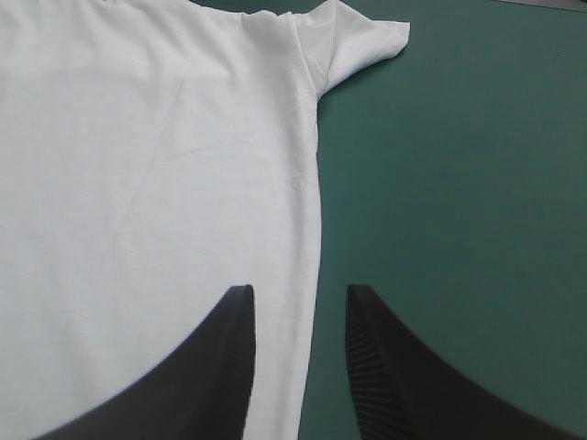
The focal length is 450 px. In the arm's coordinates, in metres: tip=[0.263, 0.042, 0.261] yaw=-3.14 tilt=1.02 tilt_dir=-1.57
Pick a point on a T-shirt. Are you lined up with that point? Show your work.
T-shirt: pixel (156, 166)
Going straight down, the gripper lands: below the image
Offset right in the image ≈ -0.119 m
Offset up in the image ≈ 0.213 m
Image right, in the arm's axes = (cos(yaw), sin(yaw)) = (cos(-3.14), sin(-3.14)) = (-1.000, -0.002)
Image up, in the arm's axes = (-sin(yaw), cos(yaw)) = (0.002, -1.000)
Move = offset right × image right + offset up × image up = -0.119 × (-1.000, -0.002) + 0.213 × (0.002, -1.000) = (0.119, -0.213) m
New position = tip + move = (0.263, 0.042) + (0.119, -0.213) = (0.382, -0.171) m
Distance to move = √(0.119² + (-0.213)²) = 0.244 m
Lined up (within 0.02 m)? 0.244 ≥ 0.02, so no
